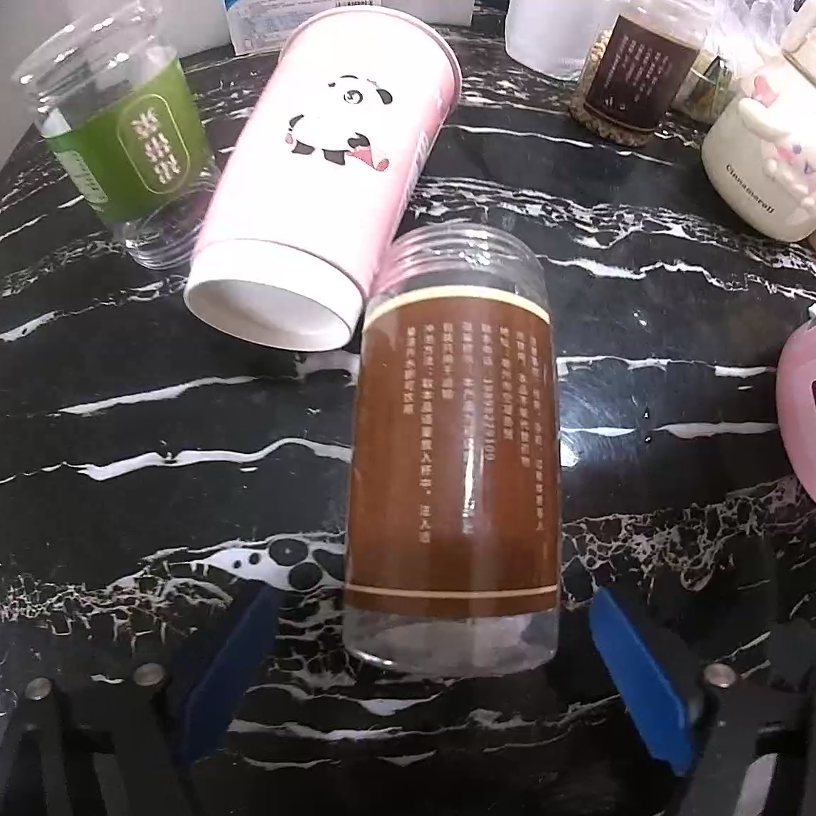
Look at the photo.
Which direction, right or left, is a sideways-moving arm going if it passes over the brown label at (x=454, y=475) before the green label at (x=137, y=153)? left
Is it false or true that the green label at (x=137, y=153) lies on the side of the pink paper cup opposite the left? false
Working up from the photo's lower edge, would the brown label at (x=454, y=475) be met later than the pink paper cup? no
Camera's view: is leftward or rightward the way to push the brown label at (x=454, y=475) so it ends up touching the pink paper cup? leftward
